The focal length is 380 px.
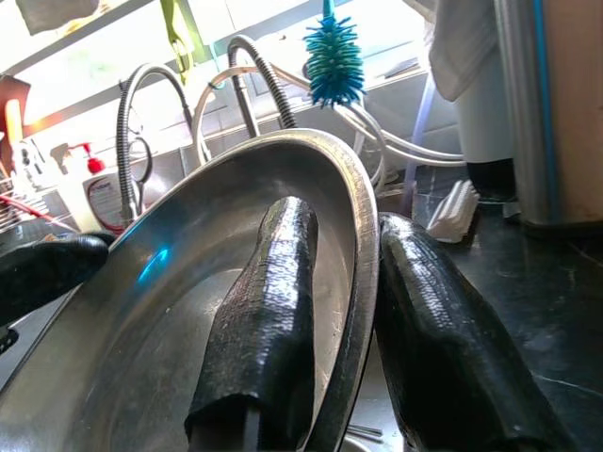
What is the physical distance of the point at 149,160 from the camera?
24.56 inches

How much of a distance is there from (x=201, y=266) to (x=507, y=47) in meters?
0.239

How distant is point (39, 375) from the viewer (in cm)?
17.9

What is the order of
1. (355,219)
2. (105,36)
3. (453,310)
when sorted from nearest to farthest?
(453,310) < (355,219) < (105,36)

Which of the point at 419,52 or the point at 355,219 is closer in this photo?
the point at 355,219

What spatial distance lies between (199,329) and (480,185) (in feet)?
1.041

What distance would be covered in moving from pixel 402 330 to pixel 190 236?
0.170m

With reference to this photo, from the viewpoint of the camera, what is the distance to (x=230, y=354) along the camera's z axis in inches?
2.23

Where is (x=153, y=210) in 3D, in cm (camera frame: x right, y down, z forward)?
(-8.6, -0.4, 21.6)

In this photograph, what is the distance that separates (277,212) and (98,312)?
0.525 feet

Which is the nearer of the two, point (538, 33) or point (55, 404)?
point (55, 404)

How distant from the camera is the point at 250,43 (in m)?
0.416

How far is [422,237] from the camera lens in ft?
0.260

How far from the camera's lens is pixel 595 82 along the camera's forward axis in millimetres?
215

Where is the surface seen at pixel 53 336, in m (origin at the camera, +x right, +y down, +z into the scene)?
(-0.126, 0.061, 0.188)

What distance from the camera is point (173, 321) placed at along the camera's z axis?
0.628 ft

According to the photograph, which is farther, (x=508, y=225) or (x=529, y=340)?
(x=508, y=225)

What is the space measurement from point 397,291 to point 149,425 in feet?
0.441

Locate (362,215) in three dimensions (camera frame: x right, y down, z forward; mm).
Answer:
(15, -1, 90)

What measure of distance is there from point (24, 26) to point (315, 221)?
86.8cm

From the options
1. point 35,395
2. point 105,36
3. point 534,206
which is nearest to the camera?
point 35,395

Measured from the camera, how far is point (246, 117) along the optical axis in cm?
51.6

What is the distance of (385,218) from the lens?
0.292 feet
